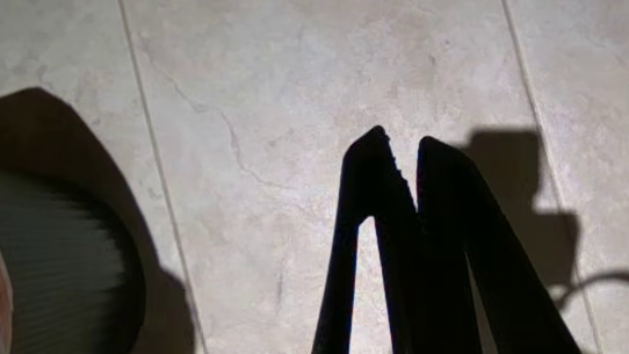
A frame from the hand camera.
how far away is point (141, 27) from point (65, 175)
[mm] Roughly 140 mm
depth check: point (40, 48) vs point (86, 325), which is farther Point (40, 48)
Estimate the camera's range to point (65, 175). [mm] Roughly 643 mm
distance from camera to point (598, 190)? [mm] Roughly 559 mm
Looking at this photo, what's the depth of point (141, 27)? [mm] Roughly 634 mm
